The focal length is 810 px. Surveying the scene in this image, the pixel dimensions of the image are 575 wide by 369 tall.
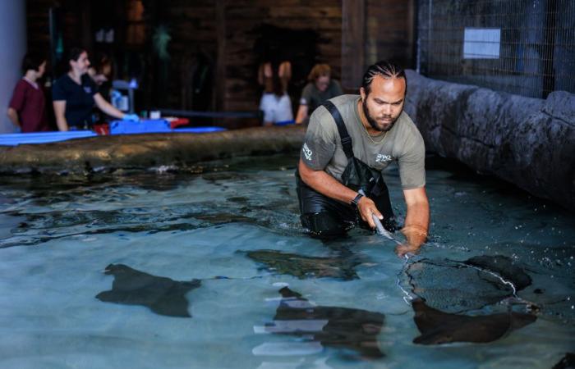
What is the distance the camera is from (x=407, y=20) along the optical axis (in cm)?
1288

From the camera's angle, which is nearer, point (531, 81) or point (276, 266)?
point (276, 266)

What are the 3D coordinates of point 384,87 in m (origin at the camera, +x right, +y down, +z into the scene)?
(0.62, -0.63, 5.20)

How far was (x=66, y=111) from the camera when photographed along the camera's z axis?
407 inches

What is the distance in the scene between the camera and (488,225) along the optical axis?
7086 millimetres

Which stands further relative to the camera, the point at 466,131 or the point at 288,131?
the point at 288,131

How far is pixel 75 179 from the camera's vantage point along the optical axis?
29.6 ft

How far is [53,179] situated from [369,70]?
16.1 feet

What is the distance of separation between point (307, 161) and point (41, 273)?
6.58ft

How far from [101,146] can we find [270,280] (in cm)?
482

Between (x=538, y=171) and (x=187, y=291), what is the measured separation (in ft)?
12.4

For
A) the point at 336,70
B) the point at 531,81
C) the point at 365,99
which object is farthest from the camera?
the point at 336,70

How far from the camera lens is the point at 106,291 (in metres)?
5.07

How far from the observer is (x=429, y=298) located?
482 cm

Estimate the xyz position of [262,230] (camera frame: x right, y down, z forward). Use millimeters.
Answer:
(-207, 377, 6695)

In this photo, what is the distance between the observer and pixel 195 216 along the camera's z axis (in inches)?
287

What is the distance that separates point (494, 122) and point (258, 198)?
2.64 m

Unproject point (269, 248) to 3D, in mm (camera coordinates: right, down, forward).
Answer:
(-134, 484, 6148)

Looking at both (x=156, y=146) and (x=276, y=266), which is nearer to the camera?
(x=276, y=266)

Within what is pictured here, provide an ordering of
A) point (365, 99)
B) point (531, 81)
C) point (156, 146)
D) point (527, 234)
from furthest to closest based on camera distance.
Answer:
point (156, 146)
point (531, 81)
point (527, 234)
point (365, 99)

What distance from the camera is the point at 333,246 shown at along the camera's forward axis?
6.06 meters

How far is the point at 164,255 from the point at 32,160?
387 cm

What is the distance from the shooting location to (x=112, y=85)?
41.2ft
